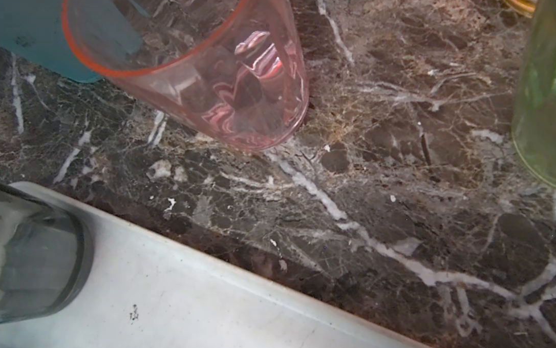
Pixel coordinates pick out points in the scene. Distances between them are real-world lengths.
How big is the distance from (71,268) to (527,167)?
0.809 feet

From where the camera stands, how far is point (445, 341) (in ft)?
0.469

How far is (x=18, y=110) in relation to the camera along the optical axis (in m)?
0.298

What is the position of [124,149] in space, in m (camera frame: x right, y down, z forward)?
(-0.096, -0.013, 0.249)

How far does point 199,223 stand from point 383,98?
125 mm

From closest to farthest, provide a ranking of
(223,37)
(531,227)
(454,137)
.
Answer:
(223,37) → (531,227) → (454,137)

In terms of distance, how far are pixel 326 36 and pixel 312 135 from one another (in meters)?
0.062

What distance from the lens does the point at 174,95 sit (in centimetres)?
13.9

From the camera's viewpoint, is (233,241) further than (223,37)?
Yes

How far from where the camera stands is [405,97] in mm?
186

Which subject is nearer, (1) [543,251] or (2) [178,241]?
(1) [543,251]

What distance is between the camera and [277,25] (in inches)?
5.57

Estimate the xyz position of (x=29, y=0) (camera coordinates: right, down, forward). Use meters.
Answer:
(-0.128, -0.085, 0.220)

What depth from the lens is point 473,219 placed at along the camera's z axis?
15.3 centimetres

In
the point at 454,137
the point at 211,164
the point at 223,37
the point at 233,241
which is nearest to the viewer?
the point at 223,37

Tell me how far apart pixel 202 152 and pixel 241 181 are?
3.4 cm

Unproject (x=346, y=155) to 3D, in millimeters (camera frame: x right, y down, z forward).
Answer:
(39, -9, 189)

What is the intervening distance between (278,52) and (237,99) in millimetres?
25

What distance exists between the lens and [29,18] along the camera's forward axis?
0.225m

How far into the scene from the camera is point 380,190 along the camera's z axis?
0.577ft

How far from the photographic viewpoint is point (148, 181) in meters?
0.234

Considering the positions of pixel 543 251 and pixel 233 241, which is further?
pixel 233 241

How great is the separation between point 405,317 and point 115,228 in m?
0.173
